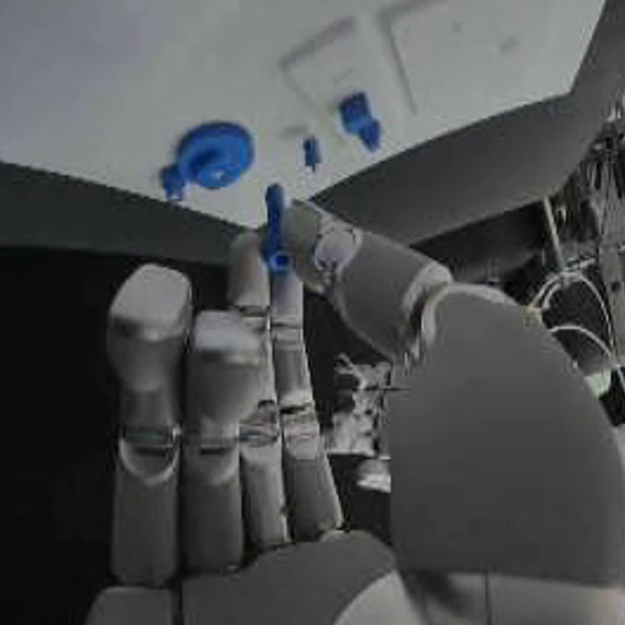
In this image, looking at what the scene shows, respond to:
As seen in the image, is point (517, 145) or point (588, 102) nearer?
point (588, 102)

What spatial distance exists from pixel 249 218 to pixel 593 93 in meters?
0.41

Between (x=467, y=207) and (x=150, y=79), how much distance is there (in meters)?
0.54

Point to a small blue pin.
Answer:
(275,223)

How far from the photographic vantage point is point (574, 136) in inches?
12.23

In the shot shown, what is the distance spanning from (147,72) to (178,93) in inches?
1.03

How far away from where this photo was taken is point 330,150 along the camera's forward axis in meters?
0.29

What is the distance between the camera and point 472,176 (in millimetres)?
413

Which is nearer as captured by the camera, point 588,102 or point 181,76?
point 181,76

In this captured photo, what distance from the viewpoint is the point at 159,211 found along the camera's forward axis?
310 millimetres

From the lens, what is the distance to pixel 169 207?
30.7 cm

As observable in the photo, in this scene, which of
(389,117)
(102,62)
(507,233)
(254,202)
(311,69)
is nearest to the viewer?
(102,62)

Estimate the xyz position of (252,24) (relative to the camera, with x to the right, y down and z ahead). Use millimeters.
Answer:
(-36, -129, 151)

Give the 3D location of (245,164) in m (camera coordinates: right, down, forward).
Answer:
(-0.056, -0.098, 0.251)

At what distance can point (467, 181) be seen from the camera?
42.4cm

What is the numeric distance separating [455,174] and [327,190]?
7.19 inches

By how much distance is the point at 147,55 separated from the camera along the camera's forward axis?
0.481 ft

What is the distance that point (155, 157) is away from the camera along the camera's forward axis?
0.23 metres
